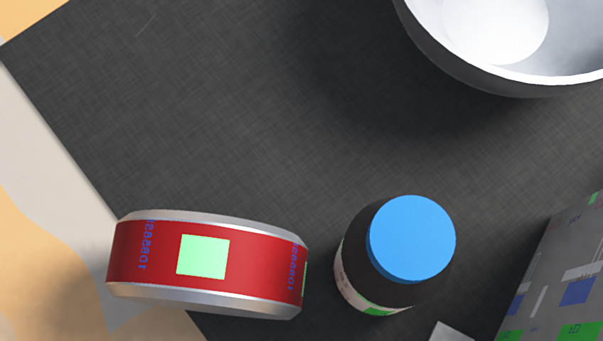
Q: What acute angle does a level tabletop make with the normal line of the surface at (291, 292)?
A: about 28°
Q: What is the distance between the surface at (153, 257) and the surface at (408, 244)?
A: about 10 cm
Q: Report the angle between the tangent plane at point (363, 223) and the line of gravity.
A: about 22°
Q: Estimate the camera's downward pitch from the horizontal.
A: about 75°
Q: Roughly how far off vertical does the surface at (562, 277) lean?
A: about 0°
